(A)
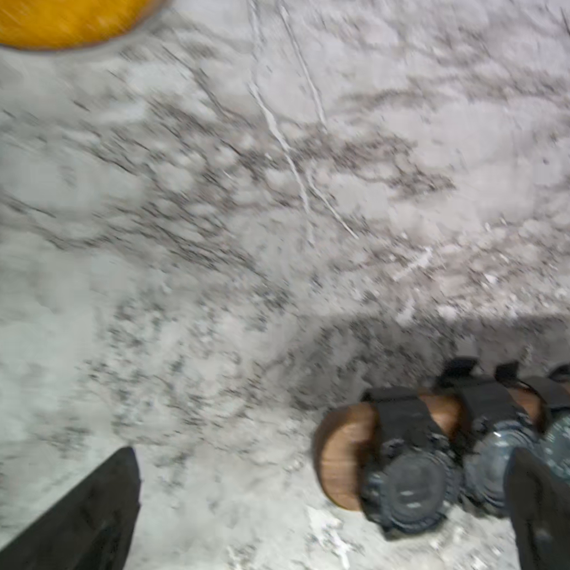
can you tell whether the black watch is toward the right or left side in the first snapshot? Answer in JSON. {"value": "right"}
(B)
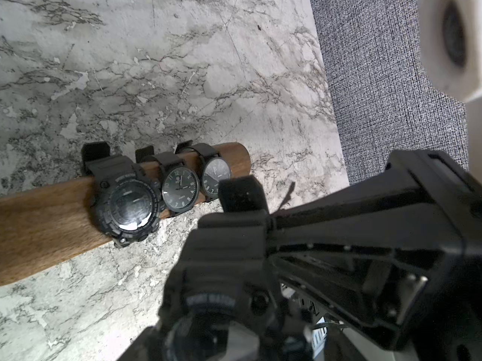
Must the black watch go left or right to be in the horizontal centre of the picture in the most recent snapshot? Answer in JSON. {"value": "right"}
